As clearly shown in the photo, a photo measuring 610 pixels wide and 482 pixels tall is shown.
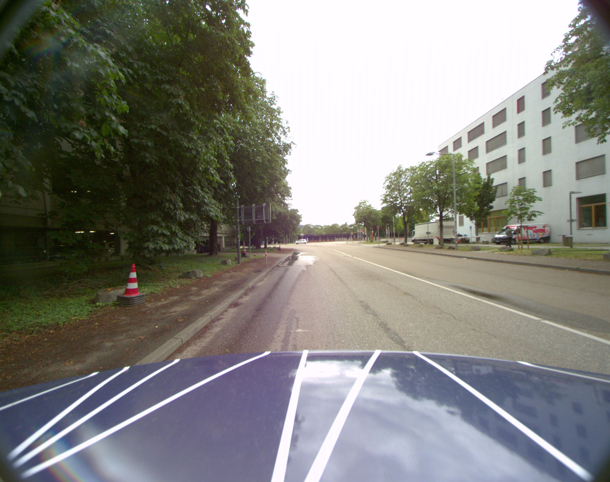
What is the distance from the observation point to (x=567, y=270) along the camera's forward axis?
8258 mm

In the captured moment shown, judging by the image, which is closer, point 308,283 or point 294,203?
point 308,283

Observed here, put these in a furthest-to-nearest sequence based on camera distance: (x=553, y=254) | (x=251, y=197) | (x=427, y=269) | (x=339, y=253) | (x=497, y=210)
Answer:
(x=497, y=210)
(x=339, y=253)
(x=251, y=197)
(x=553, y=254)
(x=427, y=269)

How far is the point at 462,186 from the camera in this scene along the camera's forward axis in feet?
65.7

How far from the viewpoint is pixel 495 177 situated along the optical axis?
108 ft

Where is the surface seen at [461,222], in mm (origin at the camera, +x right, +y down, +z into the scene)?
(29177, -3908, 40142)

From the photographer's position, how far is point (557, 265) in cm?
926

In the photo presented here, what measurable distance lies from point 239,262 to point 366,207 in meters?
43.5

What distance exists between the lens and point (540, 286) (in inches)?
260

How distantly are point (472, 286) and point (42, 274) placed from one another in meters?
16.5

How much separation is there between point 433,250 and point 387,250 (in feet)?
17.1

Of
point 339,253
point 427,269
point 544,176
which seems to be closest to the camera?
point 427,269

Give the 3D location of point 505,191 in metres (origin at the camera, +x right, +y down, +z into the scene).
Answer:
(29.18, -7.54, 31.37)

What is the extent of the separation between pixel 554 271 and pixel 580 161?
25743 mm

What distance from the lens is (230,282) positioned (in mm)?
8661

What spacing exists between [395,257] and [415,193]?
38.4ft

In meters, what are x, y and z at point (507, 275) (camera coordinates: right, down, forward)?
(7.82, 1.26, 8.31)

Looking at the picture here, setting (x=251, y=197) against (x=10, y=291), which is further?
(x=251, y=197)

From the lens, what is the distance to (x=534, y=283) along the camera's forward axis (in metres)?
6.89

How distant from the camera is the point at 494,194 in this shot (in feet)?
97.7

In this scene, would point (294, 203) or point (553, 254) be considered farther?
point (294, 203)

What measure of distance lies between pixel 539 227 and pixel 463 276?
2767 centimetres

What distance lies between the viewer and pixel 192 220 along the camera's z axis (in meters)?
7.78
